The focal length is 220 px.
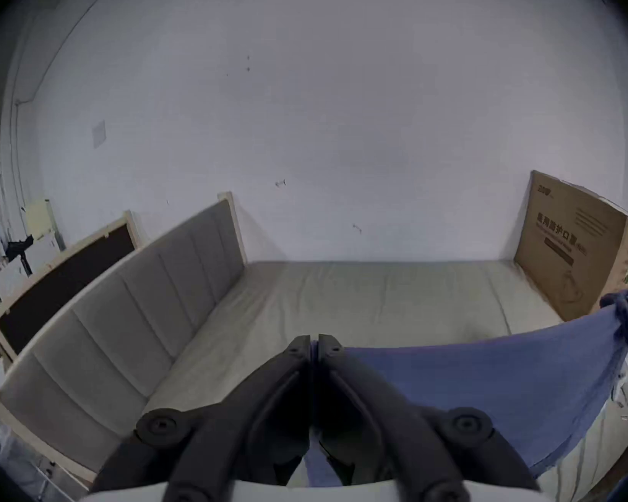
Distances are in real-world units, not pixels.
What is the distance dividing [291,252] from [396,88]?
0.885 meters

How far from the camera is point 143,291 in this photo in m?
0.484

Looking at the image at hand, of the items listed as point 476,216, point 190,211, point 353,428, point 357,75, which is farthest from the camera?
point 190,211

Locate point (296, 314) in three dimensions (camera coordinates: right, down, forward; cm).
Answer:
(-6.2, 22.5, 74.1)

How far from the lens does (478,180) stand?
76.1cm

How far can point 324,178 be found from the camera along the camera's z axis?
0.886 metres

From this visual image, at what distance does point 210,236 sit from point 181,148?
1.745ft

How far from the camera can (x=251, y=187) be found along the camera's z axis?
948 millimetres

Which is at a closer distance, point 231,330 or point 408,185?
point 231,330

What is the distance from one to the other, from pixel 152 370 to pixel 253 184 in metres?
0.837

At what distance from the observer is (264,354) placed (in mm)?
594

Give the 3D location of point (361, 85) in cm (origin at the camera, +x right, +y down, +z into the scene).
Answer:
(18.6, -64.7, 67.7)

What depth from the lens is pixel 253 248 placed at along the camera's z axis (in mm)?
1103

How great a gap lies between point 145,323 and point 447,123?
1273 millimetres

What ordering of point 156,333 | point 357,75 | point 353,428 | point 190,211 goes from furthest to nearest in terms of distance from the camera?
point 190,211 > point 357,75 > point 156,333 > point 353,428

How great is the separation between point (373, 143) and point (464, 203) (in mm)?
496

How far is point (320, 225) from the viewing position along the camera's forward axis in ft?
3.249

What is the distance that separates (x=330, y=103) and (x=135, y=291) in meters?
0.928

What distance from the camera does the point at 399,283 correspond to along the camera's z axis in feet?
2.767

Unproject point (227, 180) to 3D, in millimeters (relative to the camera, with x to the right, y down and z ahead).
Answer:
(-409, -334, 945)

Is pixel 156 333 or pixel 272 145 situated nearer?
pixel 156 333

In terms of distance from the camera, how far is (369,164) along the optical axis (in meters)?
0.826
